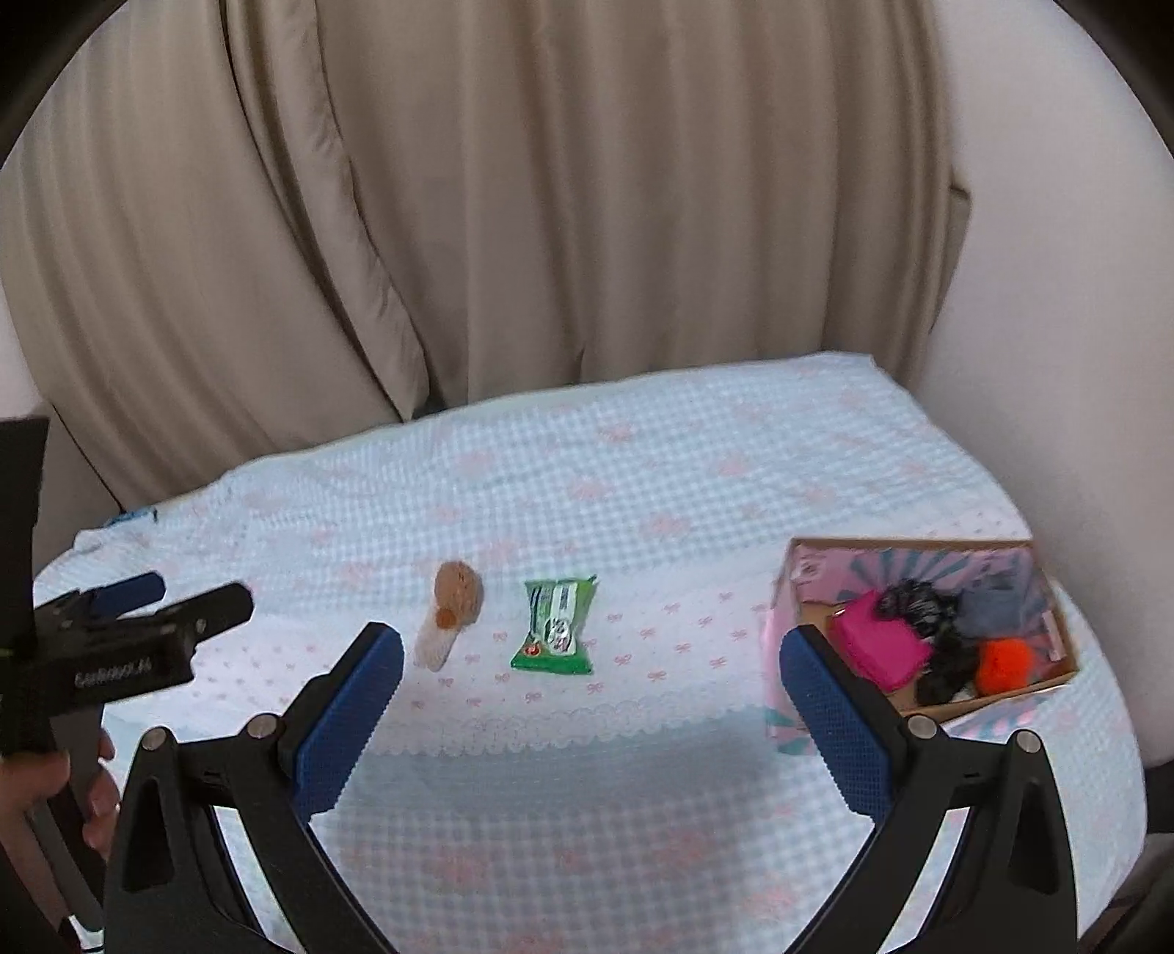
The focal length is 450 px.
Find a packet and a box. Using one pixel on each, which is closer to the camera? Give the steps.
Packet: at (556, 626), depth ≈ 40.6 cm
Box: at (919, 551), depth ≈ 34.4 cm
Compare the depths: 34.4 < 40.6
Closer: box
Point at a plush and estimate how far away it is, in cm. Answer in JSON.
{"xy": [450, 610], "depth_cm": 44.1}
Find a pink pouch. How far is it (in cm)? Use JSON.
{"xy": [877, 649], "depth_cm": 33.4}
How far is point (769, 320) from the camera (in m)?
0.759
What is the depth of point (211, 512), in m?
0.649
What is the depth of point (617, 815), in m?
0.309
